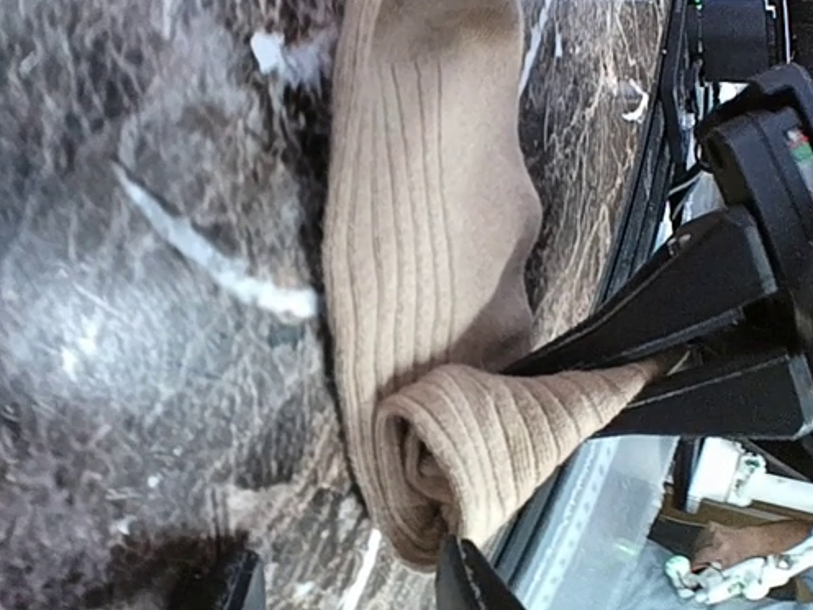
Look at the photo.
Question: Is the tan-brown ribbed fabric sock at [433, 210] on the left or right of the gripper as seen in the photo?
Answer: Right, judging by the image.

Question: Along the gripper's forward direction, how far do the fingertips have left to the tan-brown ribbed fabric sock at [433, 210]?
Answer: 4.6 cm or so.

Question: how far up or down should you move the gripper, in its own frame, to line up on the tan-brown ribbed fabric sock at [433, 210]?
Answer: Shift 5.2 cm up.

